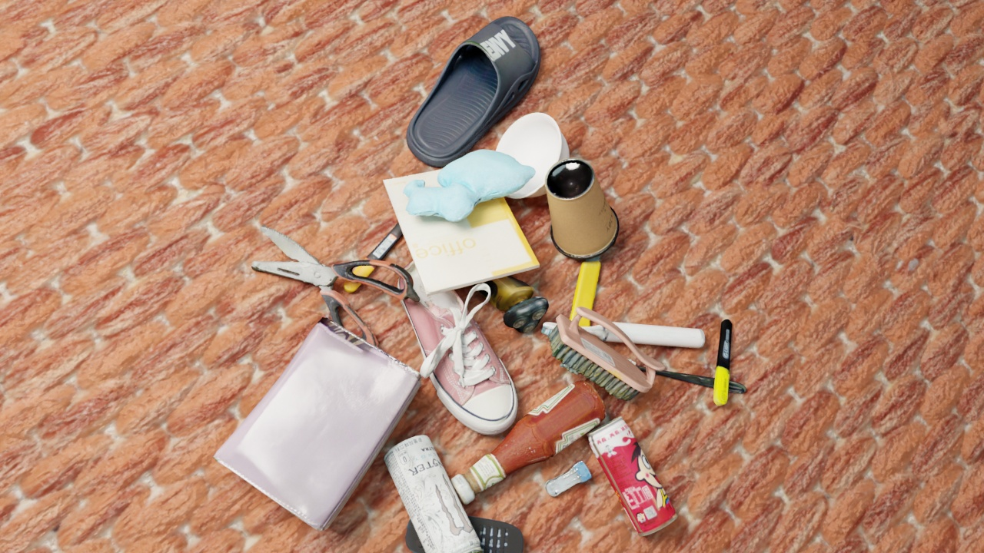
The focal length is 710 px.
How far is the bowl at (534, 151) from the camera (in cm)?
94.9
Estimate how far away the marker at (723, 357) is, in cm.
93.0
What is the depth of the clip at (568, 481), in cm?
85.8
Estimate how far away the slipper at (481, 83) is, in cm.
97.2
